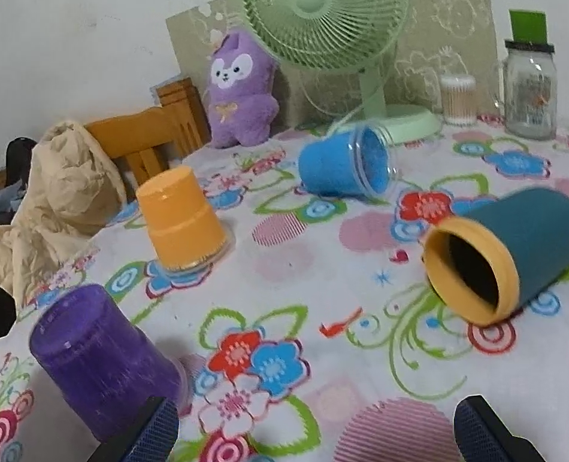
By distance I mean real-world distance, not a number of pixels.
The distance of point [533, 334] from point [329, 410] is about 0.125 m.
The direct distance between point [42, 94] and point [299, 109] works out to 0.747 m.
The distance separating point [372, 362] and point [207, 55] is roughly 0.681 m.
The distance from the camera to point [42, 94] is 0.832 m.
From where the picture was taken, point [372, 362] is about 0.186 m away.
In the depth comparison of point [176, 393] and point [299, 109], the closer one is point [176, 393].
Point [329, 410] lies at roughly 0.167 m from the camera.
